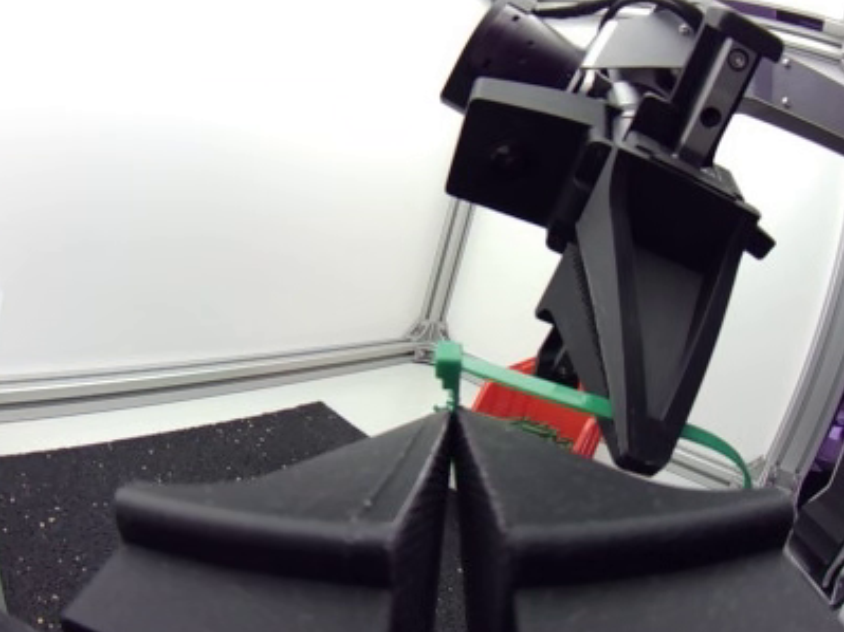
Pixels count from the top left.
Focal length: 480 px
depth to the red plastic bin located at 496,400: 61.1 cm
